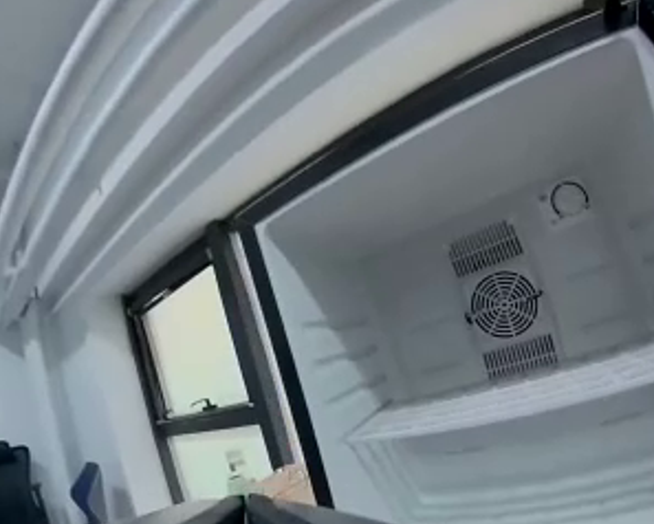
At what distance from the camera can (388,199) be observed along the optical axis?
357 millimetres

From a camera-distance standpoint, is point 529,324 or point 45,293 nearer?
point 529,324

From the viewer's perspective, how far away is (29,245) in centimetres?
129.5

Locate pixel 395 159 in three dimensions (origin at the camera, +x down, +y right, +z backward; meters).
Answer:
(-0.088, 0.059, -0.293)

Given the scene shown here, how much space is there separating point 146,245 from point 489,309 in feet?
4.766

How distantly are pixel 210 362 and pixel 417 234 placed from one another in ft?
4.420

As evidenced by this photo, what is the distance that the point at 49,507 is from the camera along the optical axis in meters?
1.389

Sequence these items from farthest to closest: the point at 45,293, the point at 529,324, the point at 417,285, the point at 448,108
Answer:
1. the point at 45,293
2. the point at 417,285
3. the point at 529,324
4. the point at 448,108

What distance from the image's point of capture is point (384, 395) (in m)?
0.423

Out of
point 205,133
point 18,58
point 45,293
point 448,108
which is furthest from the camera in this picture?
point 45,293

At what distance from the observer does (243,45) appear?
3.212 ft

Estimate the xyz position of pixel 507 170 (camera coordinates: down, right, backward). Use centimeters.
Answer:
(-10.6, 20.3, -37.3)

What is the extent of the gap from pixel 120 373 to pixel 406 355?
1805mm

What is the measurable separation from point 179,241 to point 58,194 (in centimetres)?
59.5

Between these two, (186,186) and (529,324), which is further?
(186,186)

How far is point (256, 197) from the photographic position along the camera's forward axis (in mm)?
1433

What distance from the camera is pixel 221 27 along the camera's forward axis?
85.7cm

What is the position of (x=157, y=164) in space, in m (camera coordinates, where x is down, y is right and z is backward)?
(-0.438, -0.686, -1.283)

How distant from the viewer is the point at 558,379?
0.288 m

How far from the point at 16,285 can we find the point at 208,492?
1729 mm

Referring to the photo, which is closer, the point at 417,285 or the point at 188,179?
the point at 417,285

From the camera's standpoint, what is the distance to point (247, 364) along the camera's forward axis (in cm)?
131.2

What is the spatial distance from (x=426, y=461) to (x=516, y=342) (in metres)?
0.206
